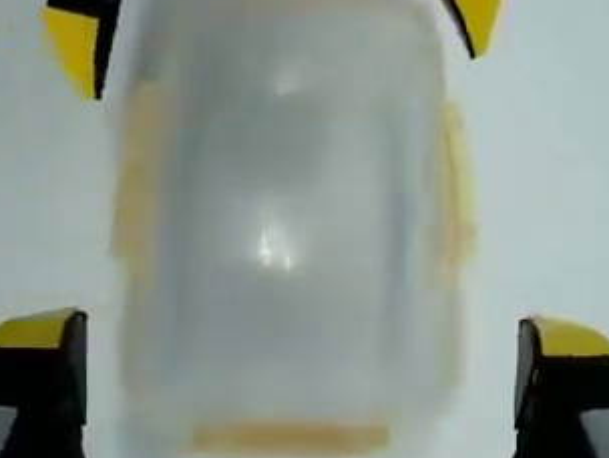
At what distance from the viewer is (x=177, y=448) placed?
0.181 metres

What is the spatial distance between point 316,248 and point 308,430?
8.9cm

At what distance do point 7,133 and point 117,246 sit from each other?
0.324ft

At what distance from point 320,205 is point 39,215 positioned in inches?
5.74

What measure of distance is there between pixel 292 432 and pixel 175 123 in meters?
0.164

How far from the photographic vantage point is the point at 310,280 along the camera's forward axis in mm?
199

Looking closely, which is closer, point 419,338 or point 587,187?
point 419,338

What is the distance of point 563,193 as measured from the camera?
21.6cm

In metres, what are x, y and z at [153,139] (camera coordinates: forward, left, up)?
(0.204, 0.077, 0.043)

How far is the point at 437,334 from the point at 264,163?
120mm

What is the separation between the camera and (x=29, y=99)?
201 millimetres

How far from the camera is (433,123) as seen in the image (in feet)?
0.711

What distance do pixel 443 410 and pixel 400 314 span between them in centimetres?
5.7

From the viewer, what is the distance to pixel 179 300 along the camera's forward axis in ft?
0.633

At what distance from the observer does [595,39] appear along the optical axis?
240 millimetres

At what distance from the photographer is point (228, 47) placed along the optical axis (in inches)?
8.48

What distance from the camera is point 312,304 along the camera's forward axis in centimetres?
19.7

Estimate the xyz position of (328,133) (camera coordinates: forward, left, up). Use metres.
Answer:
(0.211, -0.012, 0.048)

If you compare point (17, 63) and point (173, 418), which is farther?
point (17, 63)

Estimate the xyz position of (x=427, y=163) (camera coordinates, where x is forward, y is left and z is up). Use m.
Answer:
(0.213, -0.063, 0.032)
